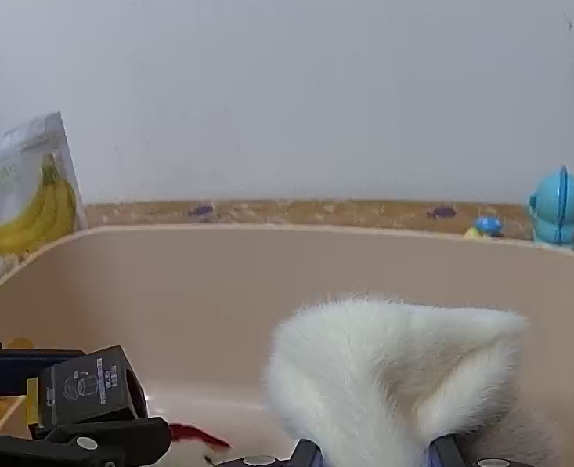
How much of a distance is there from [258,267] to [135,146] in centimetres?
39.4

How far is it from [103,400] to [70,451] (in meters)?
0.043

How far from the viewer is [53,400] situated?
20.2 centimetres

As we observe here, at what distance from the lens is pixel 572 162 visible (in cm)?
51.1

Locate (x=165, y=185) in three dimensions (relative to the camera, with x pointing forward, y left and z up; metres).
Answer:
(0.652, 0.138, 0.056)

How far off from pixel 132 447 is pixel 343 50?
0.430 metres

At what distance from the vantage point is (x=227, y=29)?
21.62 inches

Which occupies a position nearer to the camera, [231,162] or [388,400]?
[388,400]

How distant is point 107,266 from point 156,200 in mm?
344

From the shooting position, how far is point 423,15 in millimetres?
493

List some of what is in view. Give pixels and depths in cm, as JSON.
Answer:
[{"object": "white plush", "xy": [384, 403], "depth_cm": 11.6}]

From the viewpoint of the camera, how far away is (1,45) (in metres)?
0.624

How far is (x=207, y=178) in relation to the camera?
63.4cm

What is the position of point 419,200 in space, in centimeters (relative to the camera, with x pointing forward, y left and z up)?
(57.6, -13.1, 3.4)

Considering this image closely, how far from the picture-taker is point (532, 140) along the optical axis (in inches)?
20.29

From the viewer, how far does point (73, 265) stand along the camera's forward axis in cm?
31.8

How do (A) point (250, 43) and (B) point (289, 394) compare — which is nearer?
(B) point (289, 394)

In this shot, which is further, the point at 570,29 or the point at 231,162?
the point at 231,162
